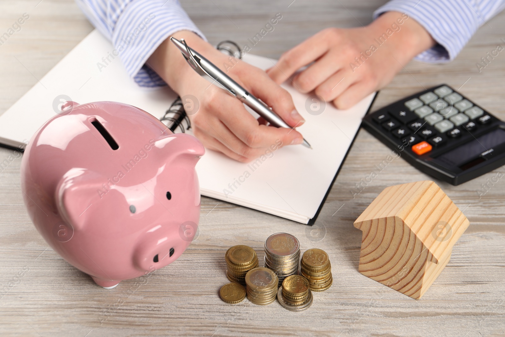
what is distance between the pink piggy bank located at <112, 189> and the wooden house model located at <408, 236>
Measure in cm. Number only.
20
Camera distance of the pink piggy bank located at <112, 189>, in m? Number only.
0.38
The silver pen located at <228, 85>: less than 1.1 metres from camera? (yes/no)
Yes.
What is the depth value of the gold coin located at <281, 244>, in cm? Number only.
44
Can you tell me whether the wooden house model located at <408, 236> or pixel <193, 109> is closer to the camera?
wooden house model located at <408, 236>
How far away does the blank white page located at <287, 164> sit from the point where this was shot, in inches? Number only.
21
